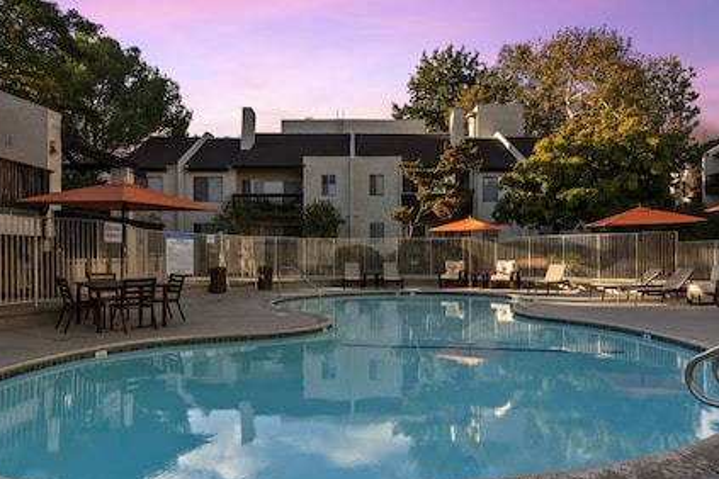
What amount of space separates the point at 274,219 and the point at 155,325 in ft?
66.4

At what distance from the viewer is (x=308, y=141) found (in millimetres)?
32849

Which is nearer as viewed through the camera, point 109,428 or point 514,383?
point 109,428

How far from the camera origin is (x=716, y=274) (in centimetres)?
1399

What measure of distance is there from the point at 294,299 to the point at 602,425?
1224cm

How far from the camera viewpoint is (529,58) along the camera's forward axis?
3399cm

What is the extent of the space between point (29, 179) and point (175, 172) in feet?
56.9

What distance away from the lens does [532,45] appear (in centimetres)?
3389

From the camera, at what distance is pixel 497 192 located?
1141 inches

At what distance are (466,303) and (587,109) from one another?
20.1 meters

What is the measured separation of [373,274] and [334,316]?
30.1ft

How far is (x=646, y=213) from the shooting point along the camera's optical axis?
15429mm

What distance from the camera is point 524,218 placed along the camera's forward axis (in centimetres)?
2328

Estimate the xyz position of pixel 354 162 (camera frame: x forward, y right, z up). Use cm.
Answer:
(2931, -27, 397)

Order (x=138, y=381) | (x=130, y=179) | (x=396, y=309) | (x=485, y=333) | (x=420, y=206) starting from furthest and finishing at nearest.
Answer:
(x=420, y=206), (x=130, y=179), (x=396, y=309), (x=485, y=333), (x=138, y=381)

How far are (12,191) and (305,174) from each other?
58.4ft

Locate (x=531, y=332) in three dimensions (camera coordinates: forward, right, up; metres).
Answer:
(10.83, 3.37, -1.84)

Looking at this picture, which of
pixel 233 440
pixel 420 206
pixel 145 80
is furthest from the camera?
pixel 145 80

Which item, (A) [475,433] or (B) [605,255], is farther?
(B) [605,255]

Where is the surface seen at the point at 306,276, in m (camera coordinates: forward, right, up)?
(22.57, -2.15, -1.53)

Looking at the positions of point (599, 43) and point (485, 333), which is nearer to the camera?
point (485, 333)

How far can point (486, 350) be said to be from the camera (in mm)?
9091

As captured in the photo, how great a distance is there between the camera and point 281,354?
8719 mm
